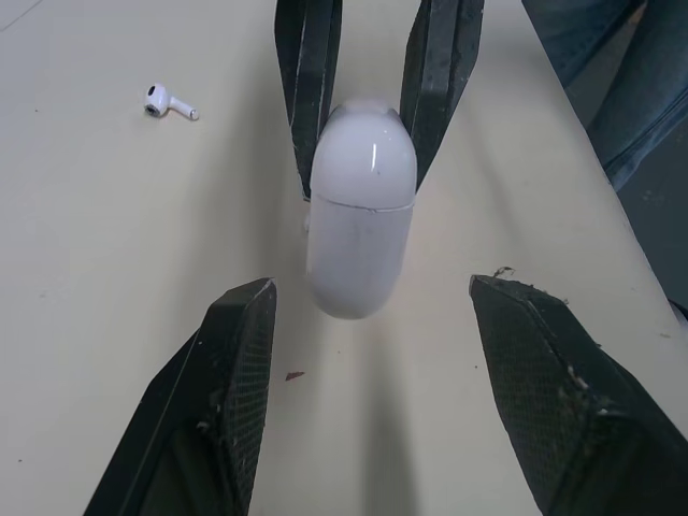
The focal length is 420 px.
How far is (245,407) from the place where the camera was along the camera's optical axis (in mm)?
70

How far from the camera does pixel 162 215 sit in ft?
0.592

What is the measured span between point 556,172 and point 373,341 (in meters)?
0.146

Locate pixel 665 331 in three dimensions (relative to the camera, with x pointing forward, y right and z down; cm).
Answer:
(16.8, 13.0, 2.9)

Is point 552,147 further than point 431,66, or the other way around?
point 552,147

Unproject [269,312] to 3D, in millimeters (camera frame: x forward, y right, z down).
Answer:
(84, -15, 11)

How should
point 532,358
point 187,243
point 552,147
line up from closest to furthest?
point 532,358
point 187,243
point 552,147

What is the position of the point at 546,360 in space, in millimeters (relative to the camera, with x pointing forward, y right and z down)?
(66, 32, 16)

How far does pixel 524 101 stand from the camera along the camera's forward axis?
0.873ft

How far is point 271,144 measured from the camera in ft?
0.704

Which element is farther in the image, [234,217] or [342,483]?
[234,217]

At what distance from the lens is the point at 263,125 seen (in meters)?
0.223

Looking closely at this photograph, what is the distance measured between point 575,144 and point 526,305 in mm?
210

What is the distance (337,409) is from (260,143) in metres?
0.138

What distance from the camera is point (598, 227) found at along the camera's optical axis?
0.202 m

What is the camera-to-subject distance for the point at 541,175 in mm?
222

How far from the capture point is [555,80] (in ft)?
0.945

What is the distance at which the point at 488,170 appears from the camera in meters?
0.220

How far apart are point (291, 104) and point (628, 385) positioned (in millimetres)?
79

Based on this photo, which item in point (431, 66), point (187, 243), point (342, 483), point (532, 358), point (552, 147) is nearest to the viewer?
point (532, 358)

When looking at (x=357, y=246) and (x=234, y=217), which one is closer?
(x=357, y=246)

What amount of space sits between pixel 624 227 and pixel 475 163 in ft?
0.255

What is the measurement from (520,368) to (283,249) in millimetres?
118
